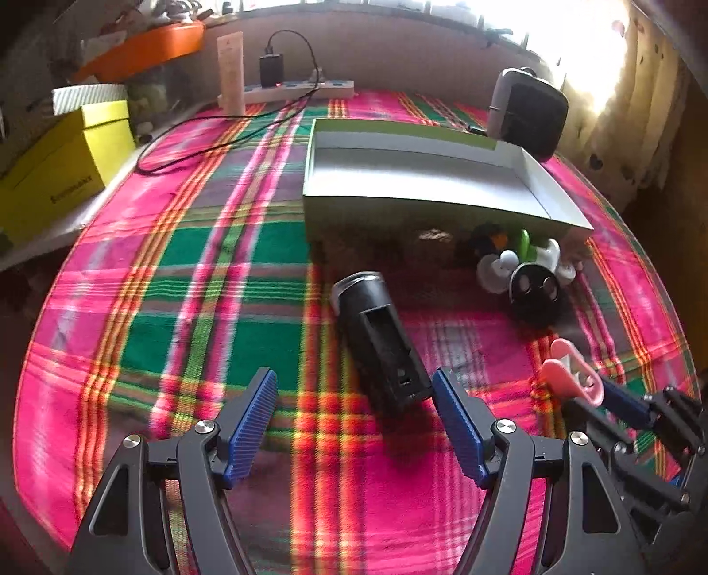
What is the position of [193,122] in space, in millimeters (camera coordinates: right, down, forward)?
(-270, -283, 342)

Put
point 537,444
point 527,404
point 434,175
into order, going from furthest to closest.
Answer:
1. point 434,175
2. point 527,404
3. point 537,444

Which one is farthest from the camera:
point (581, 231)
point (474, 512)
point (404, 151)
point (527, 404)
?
point (404, 151)

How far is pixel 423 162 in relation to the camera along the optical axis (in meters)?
0.25

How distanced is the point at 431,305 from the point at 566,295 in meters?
0.12

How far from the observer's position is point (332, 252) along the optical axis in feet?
0.56

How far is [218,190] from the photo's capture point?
0.21 m

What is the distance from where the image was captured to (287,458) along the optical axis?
98mm

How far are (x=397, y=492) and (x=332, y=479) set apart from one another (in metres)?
0.03

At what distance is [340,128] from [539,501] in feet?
1.10

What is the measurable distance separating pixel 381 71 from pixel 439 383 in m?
0.66

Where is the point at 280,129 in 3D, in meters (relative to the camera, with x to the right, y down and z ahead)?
(-0.092, -0.200, 0.295)

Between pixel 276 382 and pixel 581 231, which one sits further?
pixel 581 231

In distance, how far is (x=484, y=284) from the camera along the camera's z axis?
6.04 inches

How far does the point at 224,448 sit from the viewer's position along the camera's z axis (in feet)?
0.21

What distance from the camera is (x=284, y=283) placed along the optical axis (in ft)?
0.51

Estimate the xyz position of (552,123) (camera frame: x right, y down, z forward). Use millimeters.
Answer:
(281, -239, 259)

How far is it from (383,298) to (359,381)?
1.60 inches

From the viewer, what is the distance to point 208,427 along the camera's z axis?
6.9cm

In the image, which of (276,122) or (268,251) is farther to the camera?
(276,122)

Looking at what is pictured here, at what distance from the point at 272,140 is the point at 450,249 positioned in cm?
24.2

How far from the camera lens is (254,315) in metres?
0.14

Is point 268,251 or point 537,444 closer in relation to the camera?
point 537,444
